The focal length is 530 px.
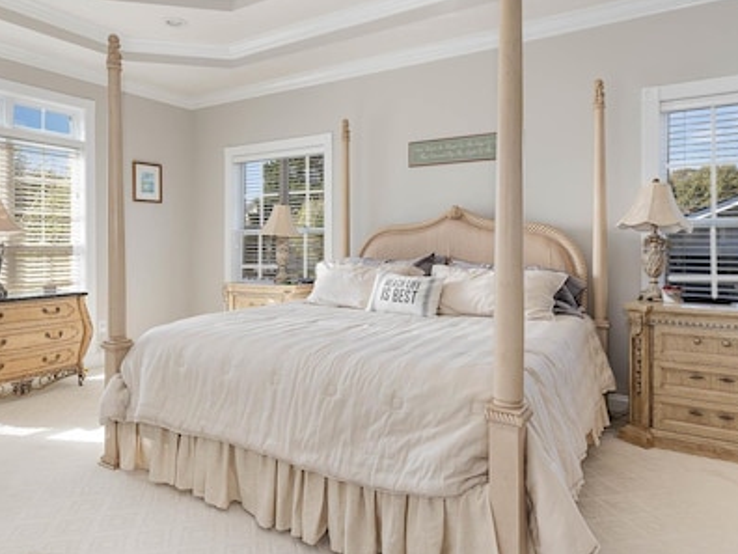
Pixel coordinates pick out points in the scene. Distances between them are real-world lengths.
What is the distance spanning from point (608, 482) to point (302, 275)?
3272mm

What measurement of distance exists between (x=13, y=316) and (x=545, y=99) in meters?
4.32

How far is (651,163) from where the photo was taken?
3591mm

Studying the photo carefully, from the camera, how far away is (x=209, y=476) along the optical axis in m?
2.44

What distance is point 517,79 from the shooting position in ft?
5.67

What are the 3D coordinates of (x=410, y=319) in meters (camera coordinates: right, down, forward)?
(0.24, 0.25, 3.18)

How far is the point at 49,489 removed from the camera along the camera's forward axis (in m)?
2.57

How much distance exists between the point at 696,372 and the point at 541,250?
1.21 meters

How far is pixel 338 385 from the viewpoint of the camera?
2083 millimetres

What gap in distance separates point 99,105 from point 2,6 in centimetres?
135

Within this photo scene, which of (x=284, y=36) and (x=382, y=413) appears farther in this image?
(x=284, y=36)

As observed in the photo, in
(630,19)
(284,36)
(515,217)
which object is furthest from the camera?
(284,36)

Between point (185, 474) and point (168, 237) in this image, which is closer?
point (185, 474)

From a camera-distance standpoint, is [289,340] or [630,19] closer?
[289,340]

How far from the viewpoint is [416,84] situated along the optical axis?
4457 mm

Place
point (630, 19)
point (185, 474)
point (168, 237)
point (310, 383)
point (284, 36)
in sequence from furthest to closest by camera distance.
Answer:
1. point (168, 237)
2. point (284, 36)
3. point (630, 19)
4. point (185, 474)
5. point (310, 383)

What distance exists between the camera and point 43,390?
429cm

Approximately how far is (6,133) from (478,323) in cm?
412

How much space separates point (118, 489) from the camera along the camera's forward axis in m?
2.60

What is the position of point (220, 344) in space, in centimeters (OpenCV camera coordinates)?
(-69, 31, 246)

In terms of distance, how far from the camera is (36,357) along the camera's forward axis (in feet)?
13.5

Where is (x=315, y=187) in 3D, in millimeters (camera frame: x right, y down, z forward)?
(-522, -872, 5099)

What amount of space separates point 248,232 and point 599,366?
364 cm
